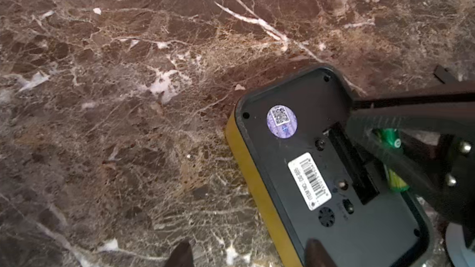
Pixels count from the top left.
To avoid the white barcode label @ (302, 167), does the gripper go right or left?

left

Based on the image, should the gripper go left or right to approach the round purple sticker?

right

